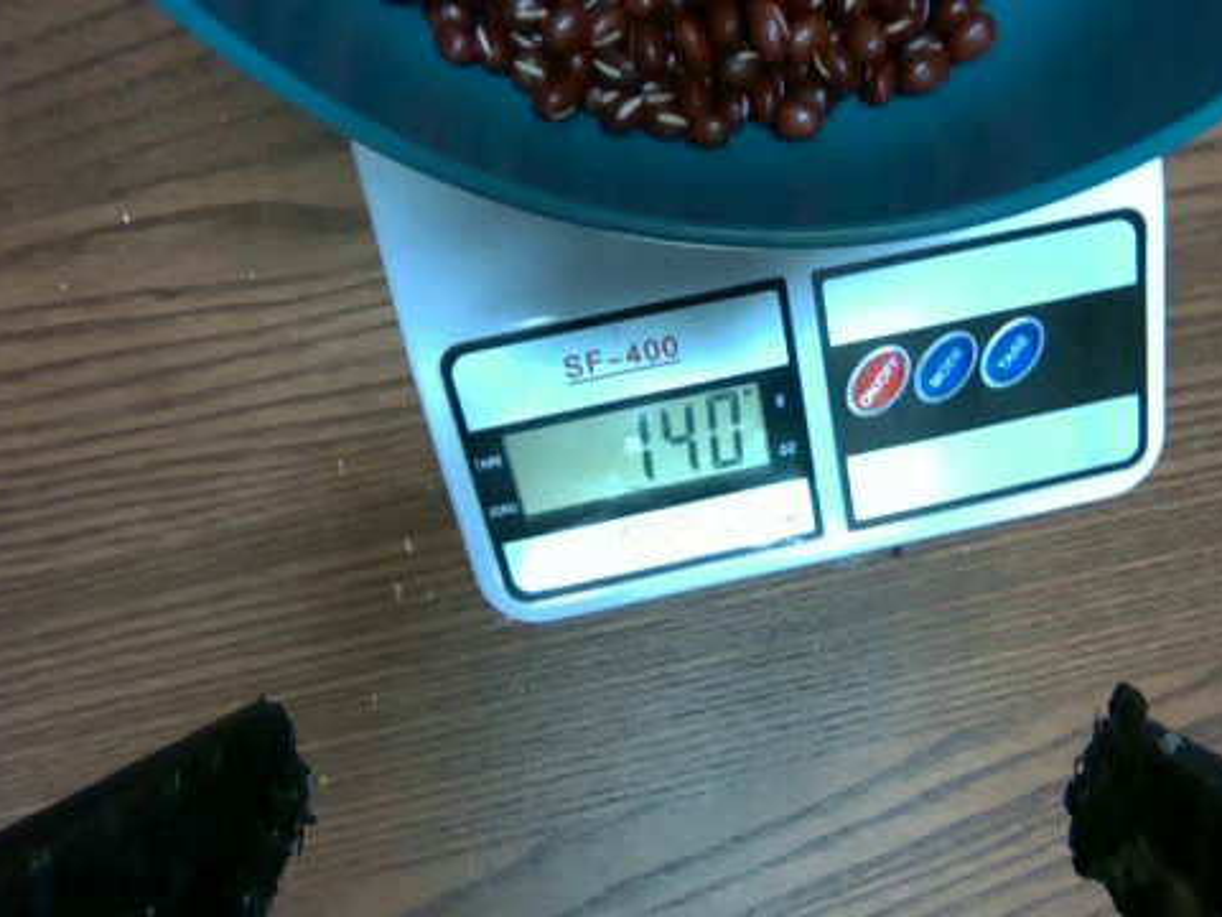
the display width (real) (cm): 1.7
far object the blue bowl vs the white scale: white scale
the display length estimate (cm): 5.2
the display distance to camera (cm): 17.1
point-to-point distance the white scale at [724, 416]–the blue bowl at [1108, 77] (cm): 9.1
